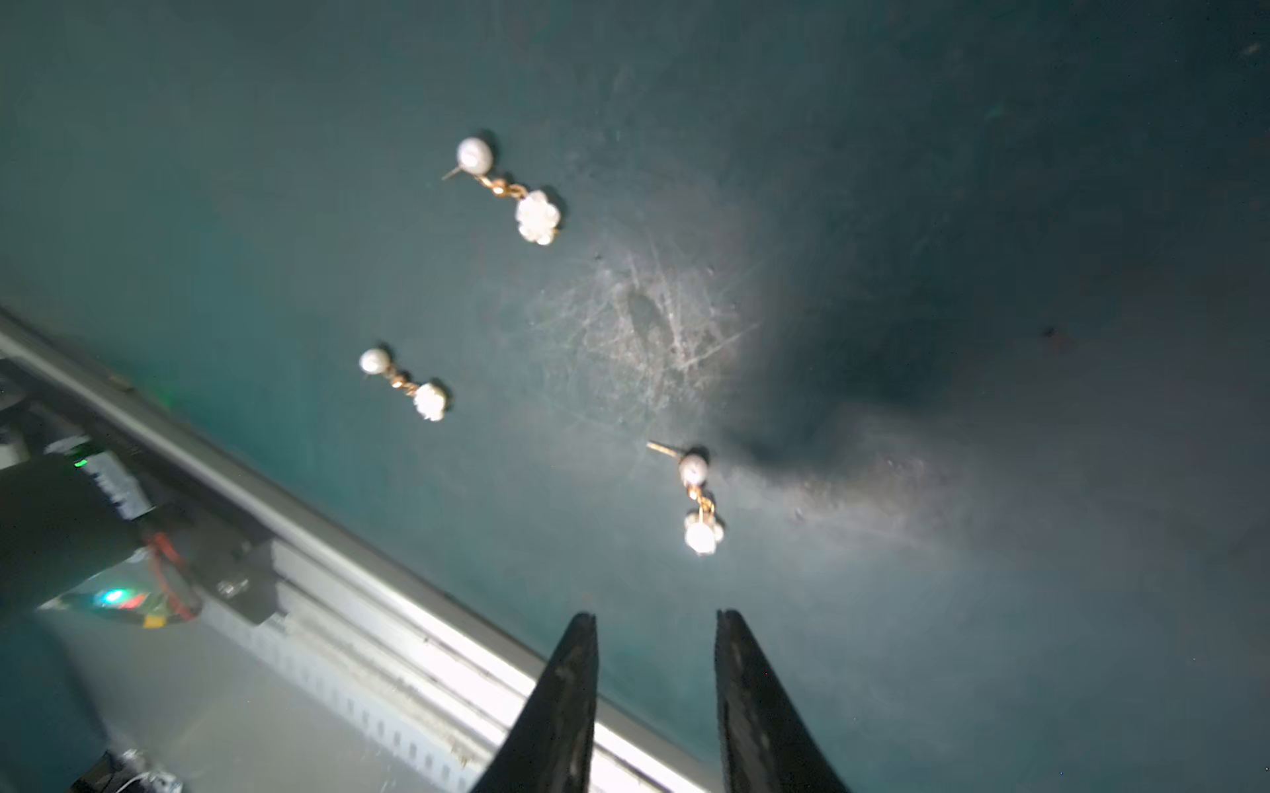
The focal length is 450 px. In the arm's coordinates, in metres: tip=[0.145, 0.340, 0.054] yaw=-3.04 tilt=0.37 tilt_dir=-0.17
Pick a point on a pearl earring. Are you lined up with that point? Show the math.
Pearl earring: at (703, 527)
Spot straight below the gripper: (696, 519)
Offset right in the image ~ 0.002 m
Offset up in the image ~ -0.002 m
Image right, in the arm's axes = (cos(yaw), sin(yaw)) = (cos(-3.04), sin(-3.04)) = (-0.995, -0.101)
Image up, in the arm's axes = (-sin(yaw), cos(yaw)) = (0.101, -0.995)
Move = offset right * image right + offset up * image up = 0.002 * (-0.995, -0.101) + (-0.002) * (0.101, -0.995) = (-0.002, 0.002) m
New position = tip + move = (0.145, 0.340) + (-0.002, 0.002) = (0.143, 0.342) m
Length of the move = sqrt((-0.002)**2 + 0.002**2) = 0.003 m
Lined up (within 0.02 m)? 0.003 < 0.02, so yes
